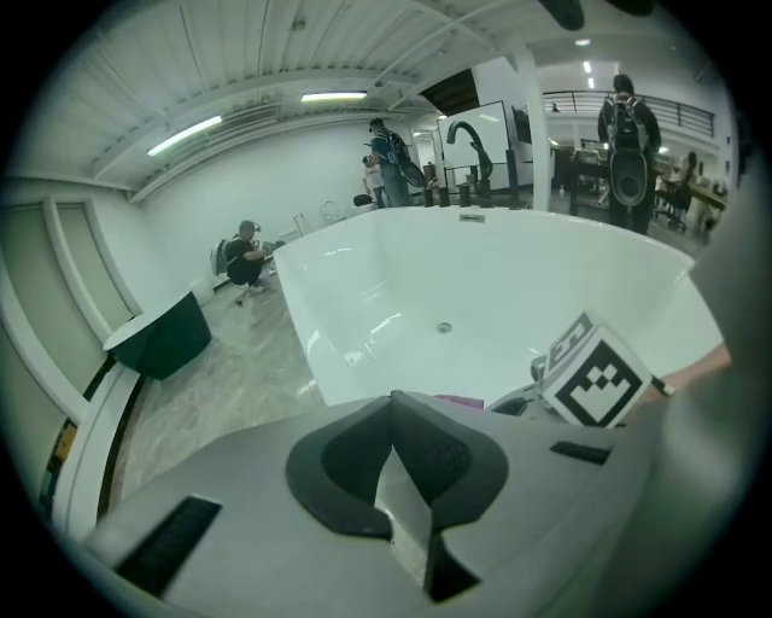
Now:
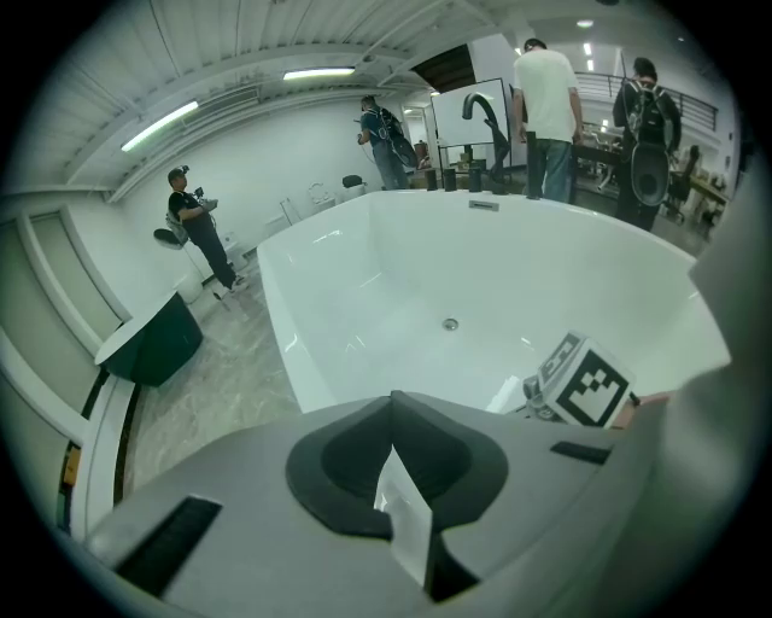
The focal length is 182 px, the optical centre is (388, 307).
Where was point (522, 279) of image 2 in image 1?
[509, 283]
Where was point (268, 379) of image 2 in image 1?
[271, 376]
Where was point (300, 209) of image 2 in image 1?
[313, 224]
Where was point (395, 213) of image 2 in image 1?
[397, 227]
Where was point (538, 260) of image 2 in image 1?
[522, 264]
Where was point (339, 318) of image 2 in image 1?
[343, 320]
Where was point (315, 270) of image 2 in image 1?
[323, 277]
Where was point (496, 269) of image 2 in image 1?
[485, 275]
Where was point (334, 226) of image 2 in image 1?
[343, 238]
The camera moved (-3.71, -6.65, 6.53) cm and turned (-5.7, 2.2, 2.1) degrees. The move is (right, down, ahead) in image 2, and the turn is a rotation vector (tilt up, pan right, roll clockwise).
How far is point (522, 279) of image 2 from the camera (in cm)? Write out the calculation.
Match in image 1: (509, 283)
Lens distortion: too large to triangulate
Depth by eye ≈ 52.4 cm
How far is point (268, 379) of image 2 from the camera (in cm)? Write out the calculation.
Match in image 1: (271, 376)
Lens distortion: too large to triangulate
Depth by eye ≈ 85.6 cm
